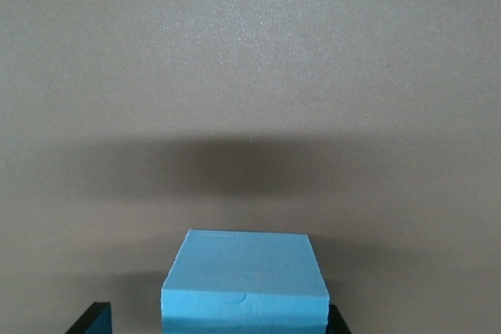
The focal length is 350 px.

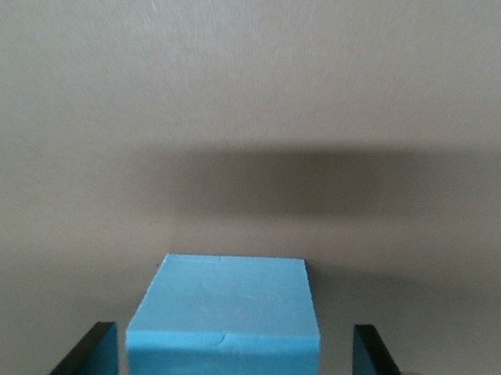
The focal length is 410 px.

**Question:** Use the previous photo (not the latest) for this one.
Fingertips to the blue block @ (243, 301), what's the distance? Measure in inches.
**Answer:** 1.9 inches

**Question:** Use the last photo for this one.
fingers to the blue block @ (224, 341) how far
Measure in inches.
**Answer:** 1.7 inches

